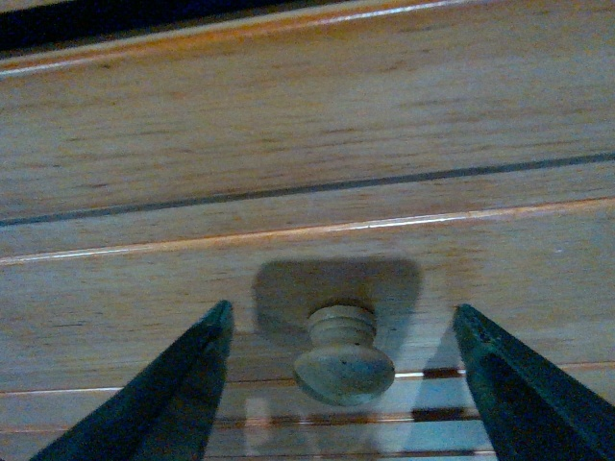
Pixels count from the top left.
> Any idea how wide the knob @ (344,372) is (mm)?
21 millimetres
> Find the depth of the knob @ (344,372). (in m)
0.091 metres
